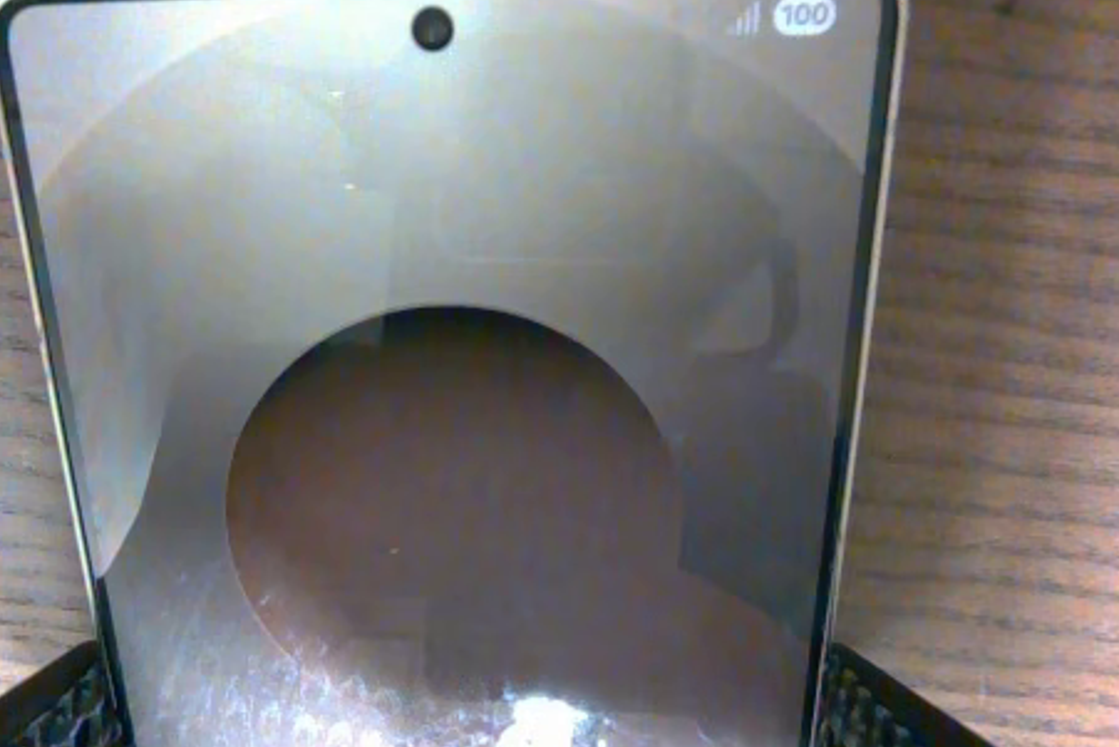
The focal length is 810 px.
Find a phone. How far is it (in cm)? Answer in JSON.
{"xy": [450, 209], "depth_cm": 7.0}
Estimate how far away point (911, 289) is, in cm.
8.0
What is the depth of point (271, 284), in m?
0.07
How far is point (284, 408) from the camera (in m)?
0.08
